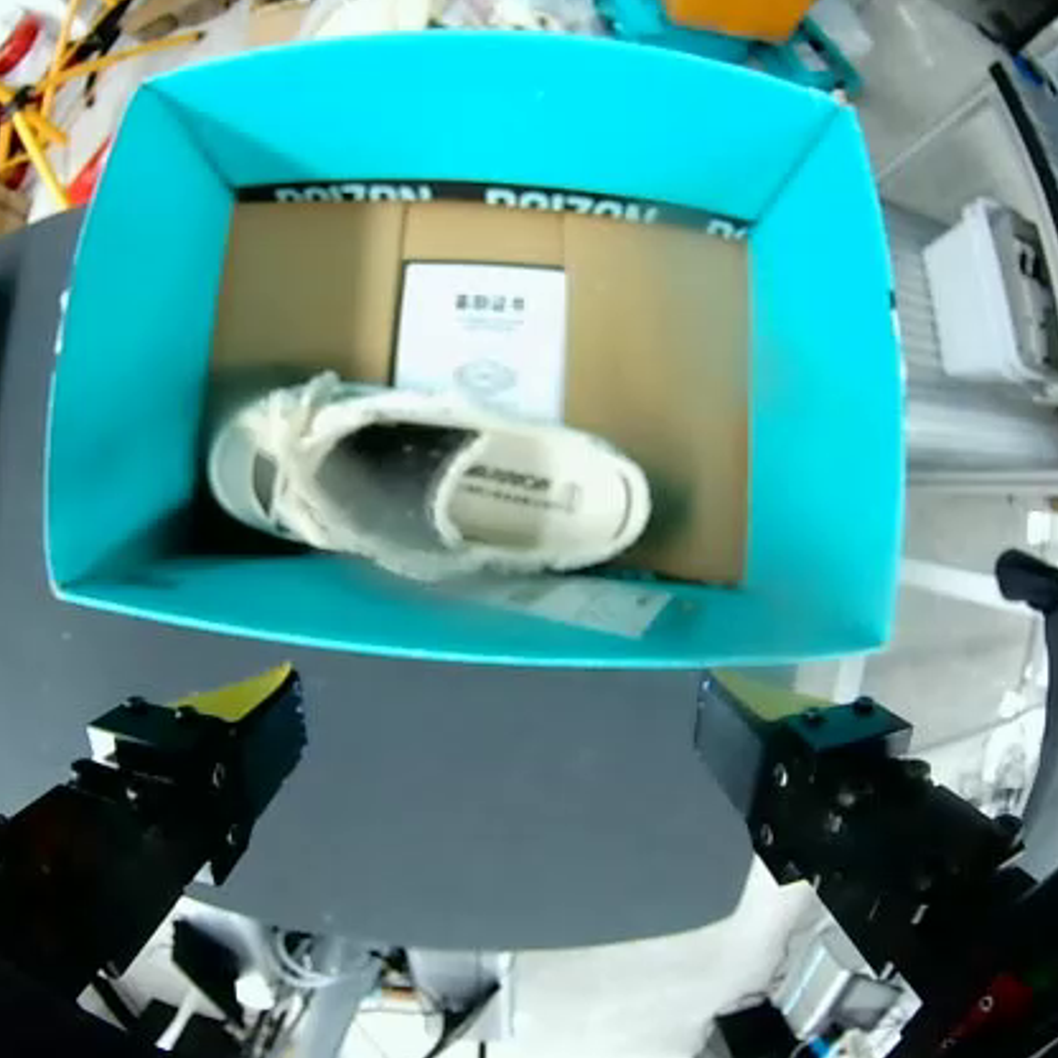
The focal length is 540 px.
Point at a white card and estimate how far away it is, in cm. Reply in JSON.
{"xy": [479, 326], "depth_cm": 34.5}
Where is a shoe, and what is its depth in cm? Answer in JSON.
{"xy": [420, 484], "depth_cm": 28.6}
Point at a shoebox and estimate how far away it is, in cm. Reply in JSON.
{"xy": [258, 219], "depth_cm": 33.4}
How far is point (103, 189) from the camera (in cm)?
18.9
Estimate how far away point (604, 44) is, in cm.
19.1
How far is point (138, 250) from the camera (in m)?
0.23
